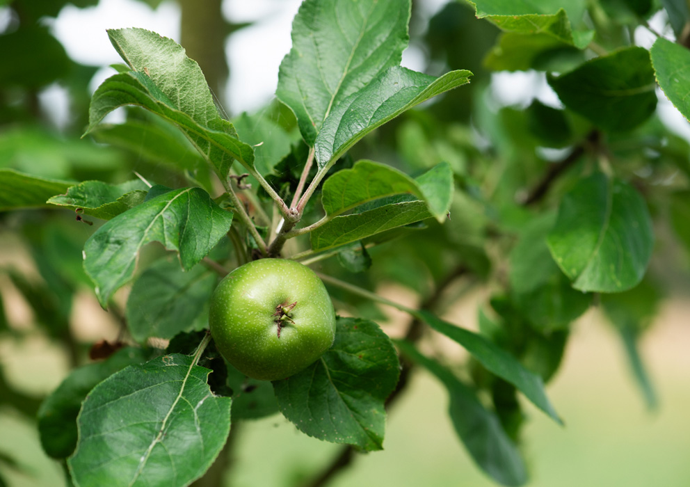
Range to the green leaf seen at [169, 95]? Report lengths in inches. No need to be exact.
Roughly 12in
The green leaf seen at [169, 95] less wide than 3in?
Yes
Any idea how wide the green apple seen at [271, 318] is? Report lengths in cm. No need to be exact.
Roughly 5cm
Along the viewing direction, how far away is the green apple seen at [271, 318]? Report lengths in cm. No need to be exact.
Roughly 31cm
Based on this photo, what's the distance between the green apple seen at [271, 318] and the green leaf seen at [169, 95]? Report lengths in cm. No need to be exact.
Roughly 9cm
